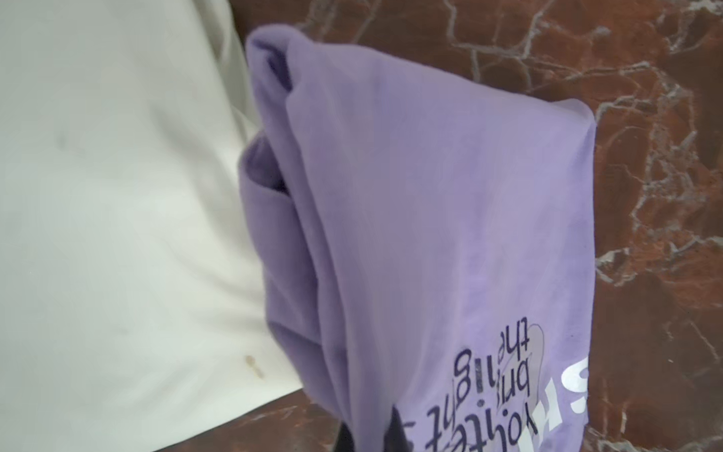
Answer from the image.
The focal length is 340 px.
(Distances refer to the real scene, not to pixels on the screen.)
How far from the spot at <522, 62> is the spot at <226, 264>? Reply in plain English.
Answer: Around 20.4cm.
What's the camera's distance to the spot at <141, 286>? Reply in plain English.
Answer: Close to 18.6cm.
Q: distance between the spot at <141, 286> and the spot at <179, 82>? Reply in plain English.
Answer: Just about 10.2cm.
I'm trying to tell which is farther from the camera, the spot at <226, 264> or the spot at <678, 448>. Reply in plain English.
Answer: The spot at <678, 448> sits farther back.
